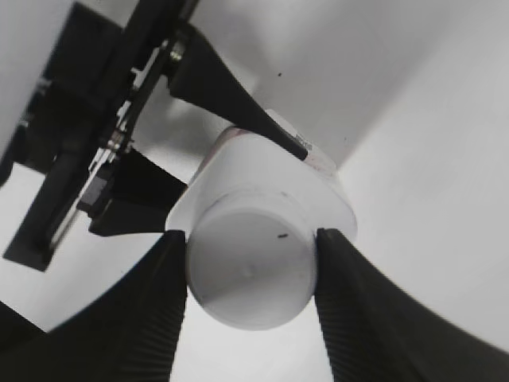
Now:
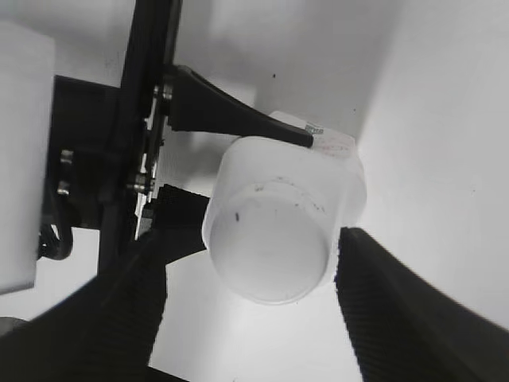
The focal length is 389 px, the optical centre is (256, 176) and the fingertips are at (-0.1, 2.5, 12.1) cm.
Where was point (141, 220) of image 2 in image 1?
[93, 179]
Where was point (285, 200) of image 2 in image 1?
[281, 216]
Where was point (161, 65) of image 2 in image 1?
[175, 19]
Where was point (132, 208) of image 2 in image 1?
[87, 161]
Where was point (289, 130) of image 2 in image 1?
[289, 139]
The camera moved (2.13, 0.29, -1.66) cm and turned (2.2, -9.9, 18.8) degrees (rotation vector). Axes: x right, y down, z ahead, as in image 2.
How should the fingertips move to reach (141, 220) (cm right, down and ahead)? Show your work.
Match in image 1: (93, 179)
Lens distortion: small
Corrected for the turn = (93, 179) rotated by (-2.2, 9.9, -18.8) degrees = (177, 232)
Parallax in x = 177 - 141 = 36 px
Pixels from centre = 177 - 256 = -79 px
Depth = (focal length * move right - pixels from centre * move ahead) / parallax = (389 * 2.13 - (-79) * (-1.66)) / 36 = (828.57 - 131.14) / 36 = 697.43 / 36 = 19.4 cm
Right of the camera = (x - centre x) * depth / focal length = (141 - 256) * 19.4 / 389 = -5.7 cm
Down from the camera = (y - centre y) * depth / focal length = (220 - 176) * 19.4 / 389 = 2.2 cm
From the fingertips = (right, down, depth) - fingertips = (-5.7, 2.2, 19.4) - (-0.1, 2.5, 12.1) = (-5.6, -0.3, 7.3) cm
Is that point where the fingertips would close? no
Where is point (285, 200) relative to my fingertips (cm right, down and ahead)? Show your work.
Match in image 1: (281, 216)
Lens distortion: small
Corrected for the turn = (281, 216) rotated by (-2.2, 9.9, -18.8) degrees = (364, 211)
Parallax in x = 364 - 285 = 79 px
Pixels from centre = 364 - 256 = 108 px
Depth = (focal length * move right - pixels from centre * move ahead) / parallax = (389 * 2.13 - 108 * (-1.66)) / 79 = (828.57 - (-179.28)) / 79 = 1007.85 / 79 = 12.8 cm
Right of the camera = (x - centre x) * depth / focal length = (285 - 256) * 12.8 / 389 = 1.0 cm
Down from the camera = (y - centre y) * depth / focal length = (200 - 176) * 12.8 / 389 = 0.8 cm
From the fingertips = (right, down, depth) - fingertips = (1.0, 0.8, 12.8) - (-0.1, 2.5, 12.1) = (1.1, -1.7, 0.7) cm
Is that point where the fingertips would close? maybe
